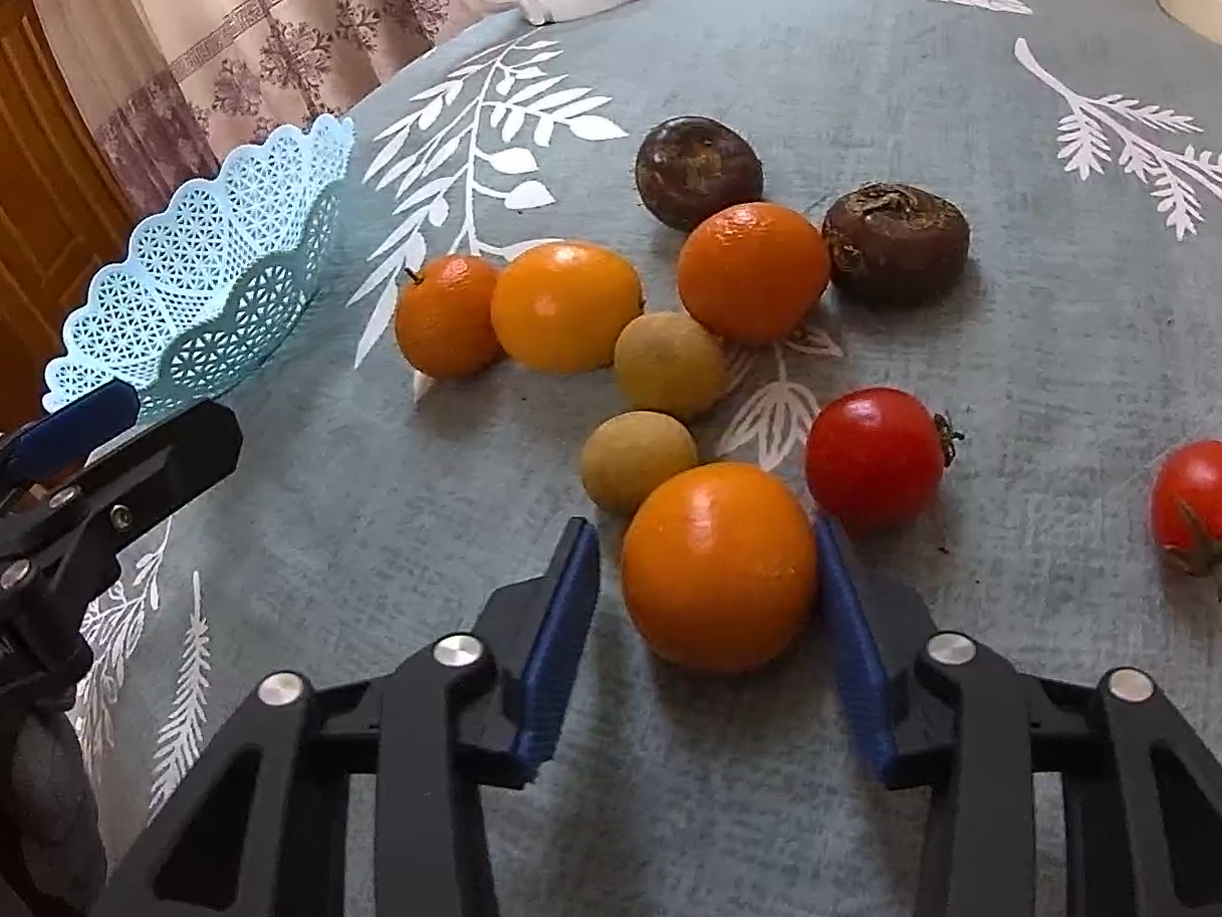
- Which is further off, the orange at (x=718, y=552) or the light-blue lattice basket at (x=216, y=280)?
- the light-blue lattice basket
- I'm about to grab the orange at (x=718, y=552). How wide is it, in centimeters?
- roughly 3.5 centimeters
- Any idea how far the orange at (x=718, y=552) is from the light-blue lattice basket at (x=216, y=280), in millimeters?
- roughly 360 millimeters
